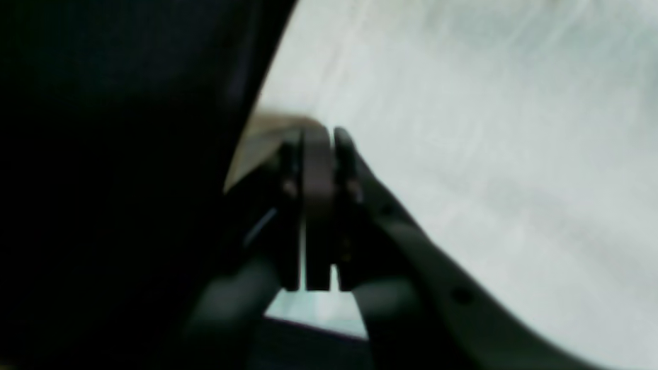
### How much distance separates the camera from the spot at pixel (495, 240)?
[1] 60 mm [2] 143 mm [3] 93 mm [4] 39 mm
[2] 143 mm

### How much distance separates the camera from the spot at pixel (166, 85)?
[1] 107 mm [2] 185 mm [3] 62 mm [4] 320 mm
[1] 107 mm

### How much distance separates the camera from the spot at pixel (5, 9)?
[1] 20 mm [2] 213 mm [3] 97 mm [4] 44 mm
[3] 97 mm

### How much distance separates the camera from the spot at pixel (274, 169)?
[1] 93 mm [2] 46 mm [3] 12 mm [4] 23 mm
[1] 93 mm

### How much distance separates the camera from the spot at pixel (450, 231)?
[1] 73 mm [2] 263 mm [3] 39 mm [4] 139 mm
[4] 139 mm

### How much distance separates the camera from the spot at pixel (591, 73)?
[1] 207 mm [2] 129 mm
[2] 129 mm

